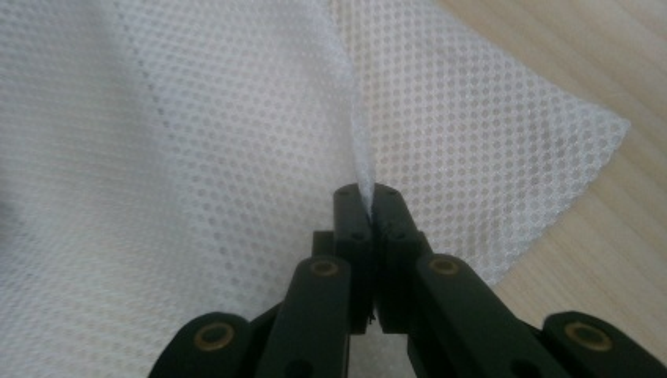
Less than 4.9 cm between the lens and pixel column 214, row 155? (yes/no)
no
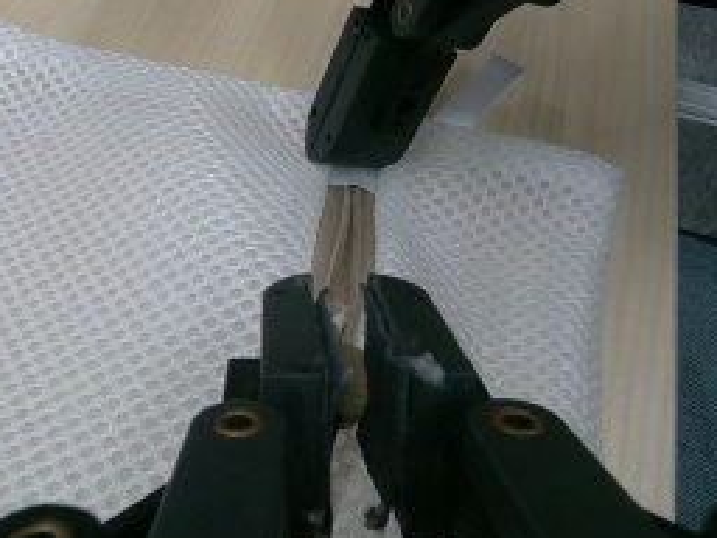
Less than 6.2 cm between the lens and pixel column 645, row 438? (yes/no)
no
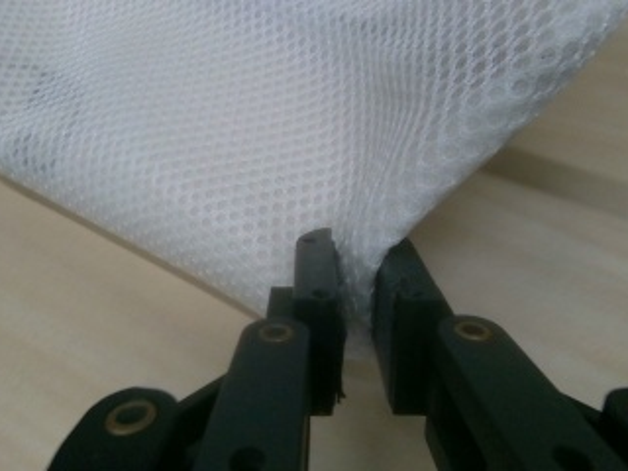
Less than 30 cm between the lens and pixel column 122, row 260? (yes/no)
yes
